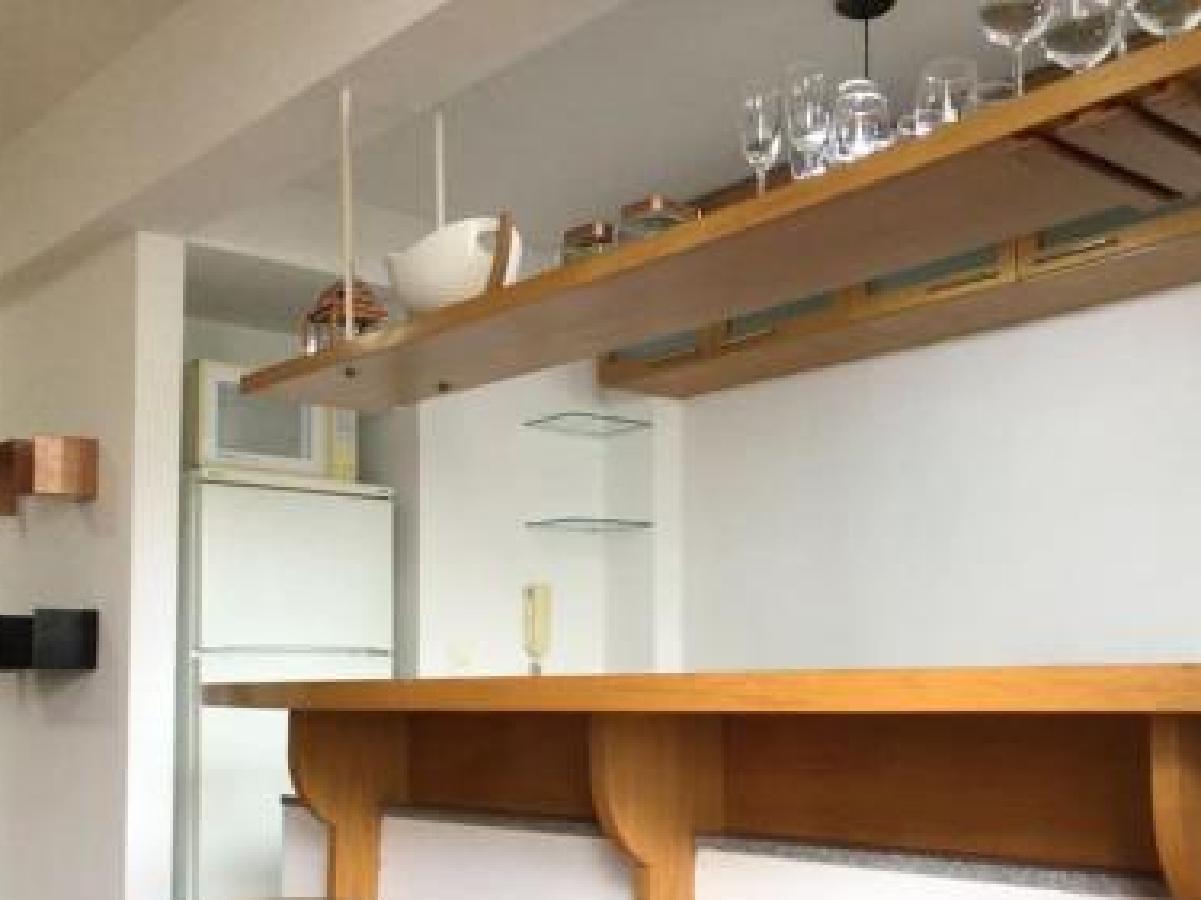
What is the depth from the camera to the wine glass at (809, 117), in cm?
216.0
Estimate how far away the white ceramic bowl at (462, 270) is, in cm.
270.3
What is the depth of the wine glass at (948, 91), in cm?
204.9
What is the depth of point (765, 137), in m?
2.28
